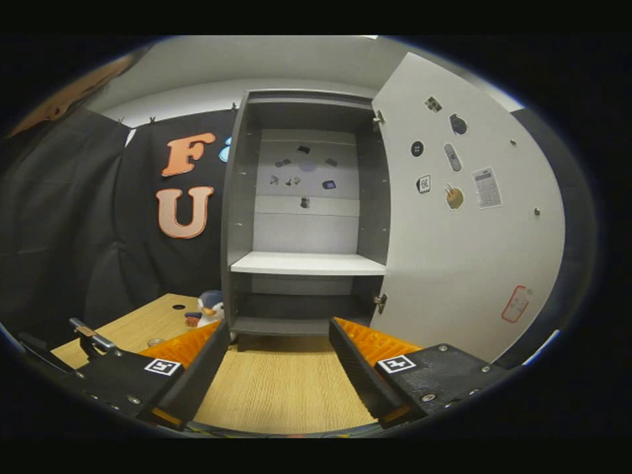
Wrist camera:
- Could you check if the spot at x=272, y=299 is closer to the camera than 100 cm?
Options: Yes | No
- Yes
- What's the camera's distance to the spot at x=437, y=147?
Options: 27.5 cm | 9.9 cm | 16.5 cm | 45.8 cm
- 27.5 cm
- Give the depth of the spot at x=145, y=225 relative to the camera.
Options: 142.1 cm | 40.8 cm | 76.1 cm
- 76.1 cm
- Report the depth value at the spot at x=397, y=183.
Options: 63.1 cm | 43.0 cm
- 43.0 cm
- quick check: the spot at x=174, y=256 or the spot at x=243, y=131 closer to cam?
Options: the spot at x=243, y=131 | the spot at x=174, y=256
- the spot at x=243, y=131
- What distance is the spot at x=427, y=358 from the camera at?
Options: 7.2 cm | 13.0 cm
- 7.2 cm
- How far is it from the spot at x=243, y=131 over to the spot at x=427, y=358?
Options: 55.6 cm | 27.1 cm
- 55.6 cm
